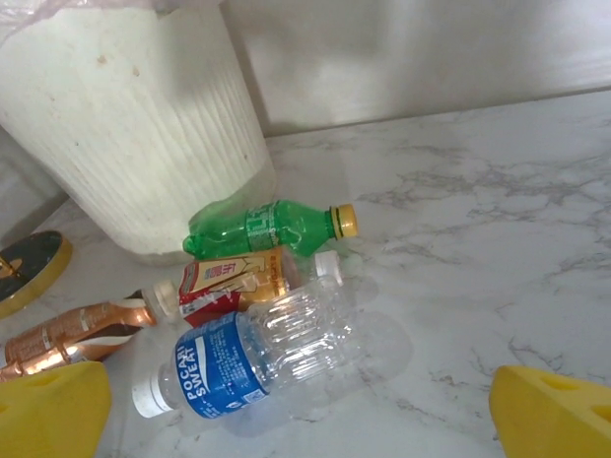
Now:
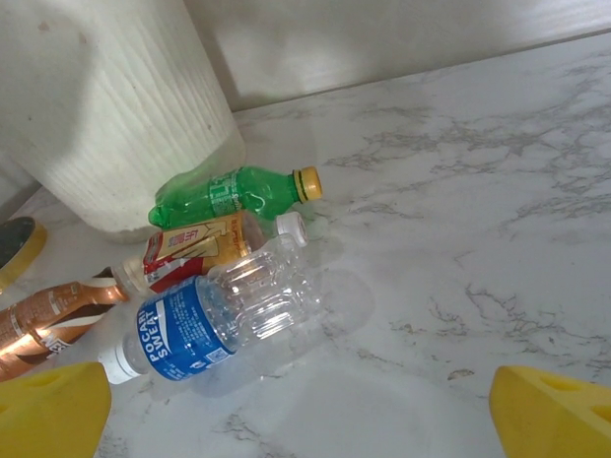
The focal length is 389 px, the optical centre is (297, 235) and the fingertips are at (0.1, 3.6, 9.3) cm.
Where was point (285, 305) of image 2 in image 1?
[327, 350]
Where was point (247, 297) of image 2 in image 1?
[290, 340]
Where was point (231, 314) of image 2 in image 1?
[272, 356]
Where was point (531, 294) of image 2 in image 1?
[579, 355]
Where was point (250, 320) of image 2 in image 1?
[291, 363]
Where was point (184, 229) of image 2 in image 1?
[221, 261]
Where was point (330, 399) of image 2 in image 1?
[369, 450]
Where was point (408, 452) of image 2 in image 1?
out of view
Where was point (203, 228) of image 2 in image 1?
[241, 261]
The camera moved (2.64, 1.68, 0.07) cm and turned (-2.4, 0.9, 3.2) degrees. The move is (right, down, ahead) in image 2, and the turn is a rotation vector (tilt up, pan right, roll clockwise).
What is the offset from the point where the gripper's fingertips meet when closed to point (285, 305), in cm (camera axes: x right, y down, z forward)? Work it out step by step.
Same point in image 1: (327, 350)
Lens distortion: small
Corrected for the turn = (327, 350) rotated by (2.4, -0.9, -3.2) degrees = (326, 331)
Disparity in x = 326 − 285 = 41 px
Pixels from centre = 326 − 297 = 29 px
Depth = (focal length × move right − pixels from centre × move ahead) / disparity = (389 × 2.64 − 29 × 0.07) / 41 = (1026.96 − 2.03) / 41 = 1024.93 / 41 = 25.0 cm
Right of the camera = (x − centre x) × depth / focal length = (285 − 297) × 25.0 / 389 = -0.8 cm
Down from the camera = (y − centre y) × depth / focal length = (305 − 235) × 25.0 / 389 = 4.5 cm
From the fingertips = (right, down, depth) − fingertips = (-0.8, 4.5, 25.0) − (0.1, 3.6, 9.3) = (-0.9, 0.9, 15.7) cm
Between the fingers? no
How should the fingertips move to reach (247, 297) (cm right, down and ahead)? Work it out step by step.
Same point in image 1: (290, 340)
Lens distortion: small
Corrected for the turn = (290, 340) rotated by (2.4, -0.9, -3.2) degrees = (289, 323)
Disparity in x = 289 − 247 = 42 px
Pixels from centre = 289 − 297 = -8 px
Depth = (focal length × move right − pixels from centre × move ahead) / disparity = (389 × 2.64 − (-8) × 0.07) / 42 = (1026.96 − (-0.56)) / 42 = 1027.52 / 42 = 24.5 cm
Right of the camera = (x − centre x) × depth / focal length = (247 − 297) × 24.5 / 389 = -3.1 cm
Down from the camera = (y − centre y) × depth / focal length = (297 − 235) × 24.5 / 389 = 3.9 cm
From the fingertips = (right, down, depth) − fingertips = (-3.1, 3.9, 24.5) − (0.1, 3.6, 9.3) = (-3.2, 0.3, 15.2) cm
Between the fingers? no
